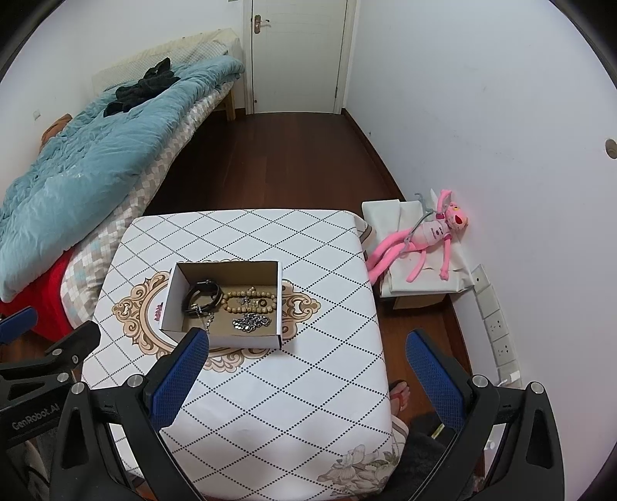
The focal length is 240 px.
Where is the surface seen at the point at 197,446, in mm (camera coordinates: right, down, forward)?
(-164, 276, 246)

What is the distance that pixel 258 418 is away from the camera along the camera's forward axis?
0.29m

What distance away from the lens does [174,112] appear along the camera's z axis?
2.409 ft

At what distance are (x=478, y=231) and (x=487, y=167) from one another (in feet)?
0.72

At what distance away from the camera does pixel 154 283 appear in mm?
400

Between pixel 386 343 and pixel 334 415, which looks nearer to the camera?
pixel 334 415

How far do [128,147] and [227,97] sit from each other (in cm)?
162.9

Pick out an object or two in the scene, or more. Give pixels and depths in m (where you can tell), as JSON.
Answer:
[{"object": "small open cardboard box", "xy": [239, 340], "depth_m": 0.311}, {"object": "blue quilt", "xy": [77, 162]}, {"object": "pink plush toy", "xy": [424, 238], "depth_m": 0.780}, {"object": "silver chain", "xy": [251, 321]}, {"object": "wooden bead bracelet", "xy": [249, 299]}, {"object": "table", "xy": [309, 385], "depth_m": 0.323}]

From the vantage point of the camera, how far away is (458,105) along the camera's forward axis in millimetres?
599

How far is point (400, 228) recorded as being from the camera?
0.87m

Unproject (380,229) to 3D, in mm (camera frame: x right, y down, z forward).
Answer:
(277, -122, 856)

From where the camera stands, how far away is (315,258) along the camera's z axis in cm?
45.8

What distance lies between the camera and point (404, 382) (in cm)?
68.6

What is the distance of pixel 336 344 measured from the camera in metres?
0.36

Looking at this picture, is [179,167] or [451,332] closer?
[451,332]

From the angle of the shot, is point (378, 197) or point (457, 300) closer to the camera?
point (457, 300)

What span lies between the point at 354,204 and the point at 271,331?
40.18 inches

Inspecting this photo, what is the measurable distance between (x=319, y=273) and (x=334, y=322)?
0.327 feet
